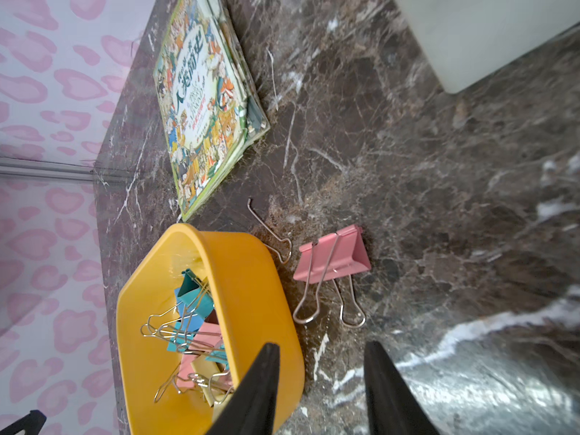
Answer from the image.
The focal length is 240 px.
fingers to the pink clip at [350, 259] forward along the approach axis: 0.05 metres
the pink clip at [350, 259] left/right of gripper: Right
